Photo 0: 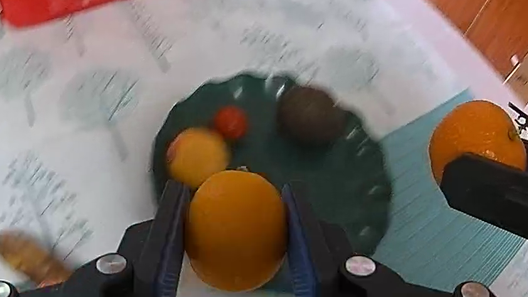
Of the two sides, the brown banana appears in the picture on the left.
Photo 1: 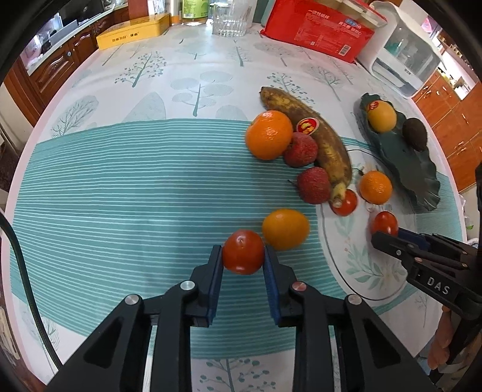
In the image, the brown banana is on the right.
